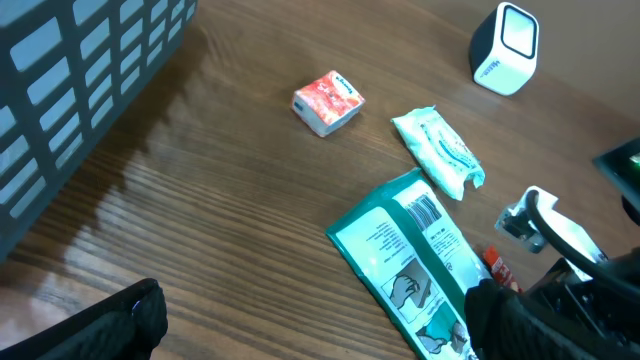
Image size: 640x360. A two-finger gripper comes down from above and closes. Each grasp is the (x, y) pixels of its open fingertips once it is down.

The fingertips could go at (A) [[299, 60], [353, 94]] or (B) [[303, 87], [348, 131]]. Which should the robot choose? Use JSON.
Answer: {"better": "B", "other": "slips"}

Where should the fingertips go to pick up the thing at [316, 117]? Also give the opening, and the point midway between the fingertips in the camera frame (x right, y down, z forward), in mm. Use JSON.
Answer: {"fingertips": [[301, 85], [351, 132]], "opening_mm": 81, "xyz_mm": [7, -84, 378]}

